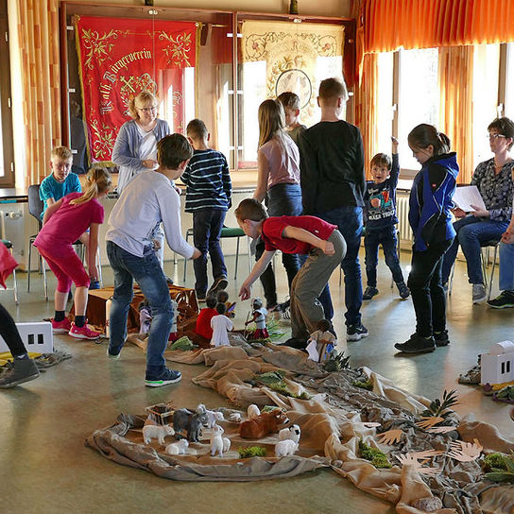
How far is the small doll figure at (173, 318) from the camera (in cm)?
637.9
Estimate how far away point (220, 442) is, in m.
4.109
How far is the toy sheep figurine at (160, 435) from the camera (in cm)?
422.3
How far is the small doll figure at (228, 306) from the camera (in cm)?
616.0
